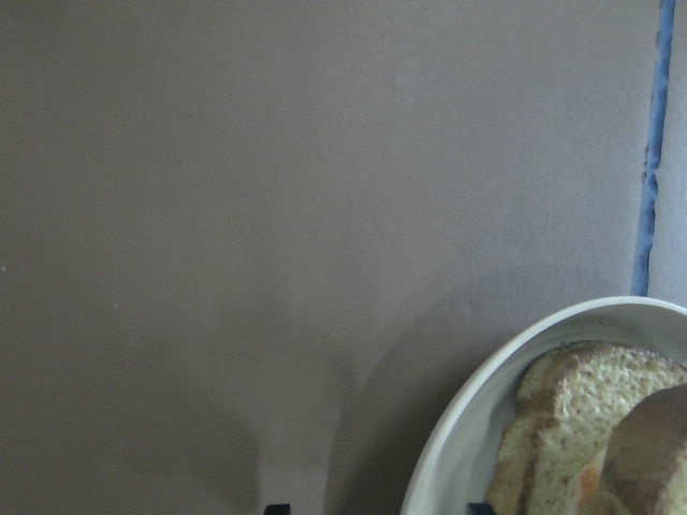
From the camera, how far is the spot at pixel [495, 159]? [cm] Reply in plain English.
=> The depth is 20.5 cm.
Distance, the spot at pixel [495, 159] to the spot at pixel [420, 310]? [cm] Reply in plain English.
=> About 7.1 cm apart.
How much distance lies between the spot at pixel [643, 433] and the spot at pixel [258, 207], point to point? [cm] Reply in plain English.
=> Around 13.5 cm.
Determine whether the spot at pixel [352, 406] is positioned farther from the camera than the spot at pixel [23, 338]. Write 1 for yes and 0 for no.
=> 1
